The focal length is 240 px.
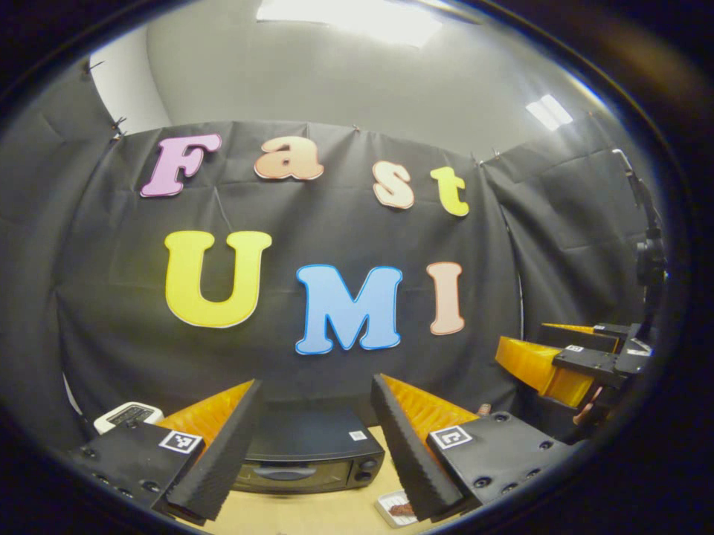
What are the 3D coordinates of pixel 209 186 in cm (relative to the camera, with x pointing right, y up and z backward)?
(-47.7, 31.9, -63.7)

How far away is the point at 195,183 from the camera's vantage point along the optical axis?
0.620 meters

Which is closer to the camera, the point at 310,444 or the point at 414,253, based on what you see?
the point at 310,444

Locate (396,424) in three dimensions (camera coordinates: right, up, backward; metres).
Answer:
(0.024, -0.087, -0.093)

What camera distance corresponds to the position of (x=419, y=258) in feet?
2.760

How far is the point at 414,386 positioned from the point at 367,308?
0.389m

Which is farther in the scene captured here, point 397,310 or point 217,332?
point 397,310

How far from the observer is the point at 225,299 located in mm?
599

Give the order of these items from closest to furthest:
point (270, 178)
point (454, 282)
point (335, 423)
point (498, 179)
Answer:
1. point (335, 423)
2. point (270, 178)
3. point (454, 282)
4. point (498, 179)

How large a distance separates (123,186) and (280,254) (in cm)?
71.3

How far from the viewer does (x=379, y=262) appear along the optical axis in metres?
0.787

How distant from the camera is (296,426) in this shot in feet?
1.374

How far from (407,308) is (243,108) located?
7.202ft

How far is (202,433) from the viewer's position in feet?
0.213

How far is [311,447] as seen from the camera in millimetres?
334

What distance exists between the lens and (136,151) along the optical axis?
1.763ft

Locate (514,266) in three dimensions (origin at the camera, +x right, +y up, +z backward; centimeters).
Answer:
(77.7, 1.2, -97.3)

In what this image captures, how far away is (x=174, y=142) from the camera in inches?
23.73

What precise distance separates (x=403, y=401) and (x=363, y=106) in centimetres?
220.8

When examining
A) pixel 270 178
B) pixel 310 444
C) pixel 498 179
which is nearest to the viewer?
pixel 310 444

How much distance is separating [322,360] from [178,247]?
589mm

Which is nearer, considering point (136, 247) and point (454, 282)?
point (136, 247)

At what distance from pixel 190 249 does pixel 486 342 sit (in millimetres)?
1176
